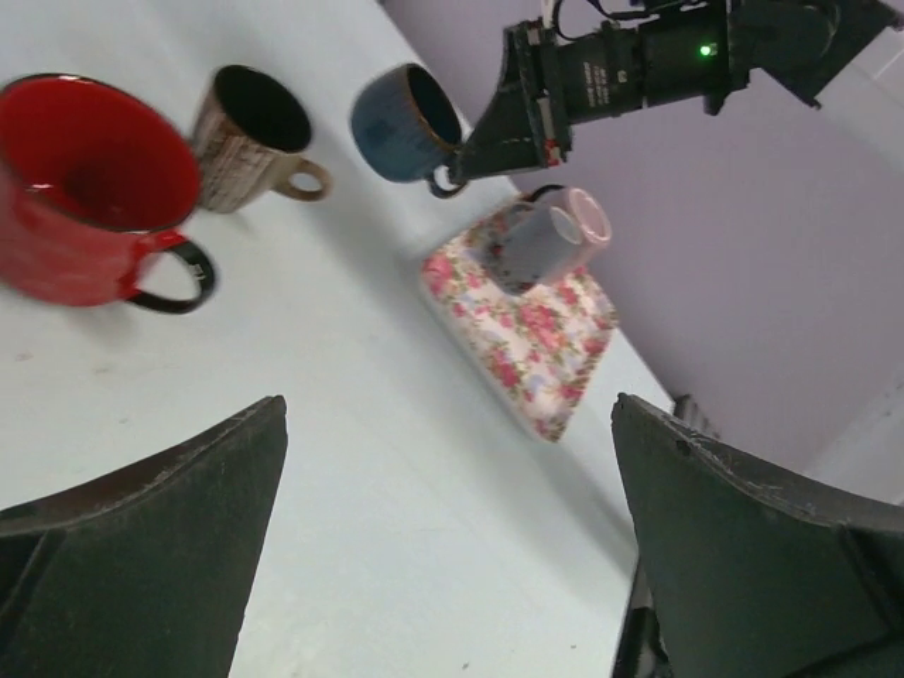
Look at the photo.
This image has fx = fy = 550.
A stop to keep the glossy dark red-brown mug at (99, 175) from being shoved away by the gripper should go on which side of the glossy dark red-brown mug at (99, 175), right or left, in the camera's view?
left
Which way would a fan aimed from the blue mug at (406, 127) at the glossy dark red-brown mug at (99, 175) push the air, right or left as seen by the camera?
left
